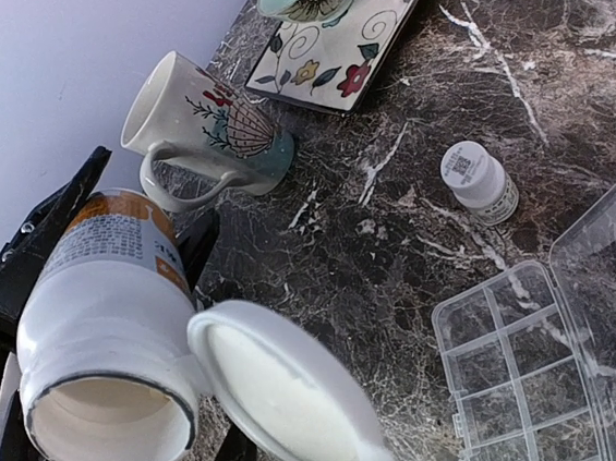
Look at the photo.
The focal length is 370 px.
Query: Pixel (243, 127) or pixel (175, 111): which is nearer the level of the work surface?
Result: Pixel (243, 127)
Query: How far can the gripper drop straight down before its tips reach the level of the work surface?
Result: Roughly 5.1 in
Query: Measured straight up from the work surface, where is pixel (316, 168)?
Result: Roughly 0.0 in
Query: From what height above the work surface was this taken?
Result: Roughly 7.9 in
